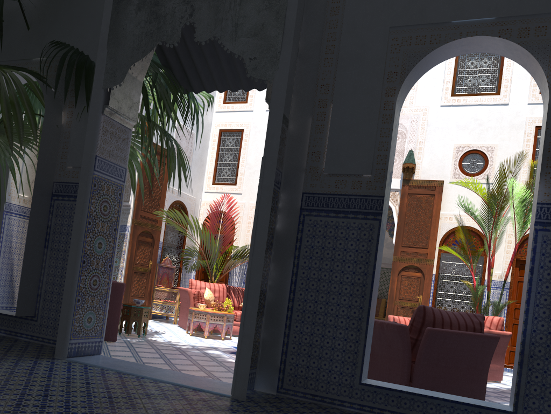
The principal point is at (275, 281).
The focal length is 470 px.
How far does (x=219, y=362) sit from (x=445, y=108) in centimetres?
519

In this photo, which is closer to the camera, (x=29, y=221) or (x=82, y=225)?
(x=82, y=225)

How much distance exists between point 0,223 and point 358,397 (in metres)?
4.15

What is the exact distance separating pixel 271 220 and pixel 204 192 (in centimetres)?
588

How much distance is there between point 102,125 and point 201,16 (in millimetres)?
842

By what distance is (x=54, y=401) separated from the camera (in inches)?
73.7

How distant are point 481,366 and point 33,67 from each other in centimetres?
374

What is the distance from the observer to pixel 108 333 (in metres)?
4.17

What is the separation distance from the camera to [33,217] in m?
3.14

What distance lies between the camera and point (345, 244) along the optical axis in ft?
8.10

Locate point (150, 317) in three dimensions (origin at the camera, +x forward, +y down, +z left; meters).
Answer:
(7.05, 0.54, 1.87)

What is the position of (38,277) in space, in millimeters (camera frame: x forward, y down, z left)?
(3226, -29, 1622)

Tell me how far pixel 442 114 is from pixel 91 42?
17.1 ft

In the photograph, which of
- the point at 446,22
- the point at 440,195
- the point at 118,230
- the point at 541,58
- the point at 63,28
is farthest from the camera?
the point at 440,195

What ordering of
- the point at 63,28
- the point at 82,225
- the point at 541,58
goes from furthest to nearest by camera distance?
the point at 63,28
the point at 82,225
the point at 541,58

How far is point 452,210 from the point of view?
6675mm

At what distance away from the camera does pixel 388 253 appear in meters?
9.24

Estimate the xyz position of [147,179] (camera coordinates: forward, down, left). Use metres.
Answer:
(6.65, -1.44, 1.81)

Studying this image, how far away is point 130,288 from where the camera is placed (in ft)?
21.6

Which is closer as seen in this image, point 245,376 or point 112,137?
point 245,376

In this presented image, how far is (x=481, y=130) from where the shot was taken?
6609 mm

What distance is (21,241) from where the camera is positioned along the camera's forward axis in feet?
16.4

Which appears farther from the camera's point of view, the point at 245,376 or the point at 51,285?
the point at 51,285
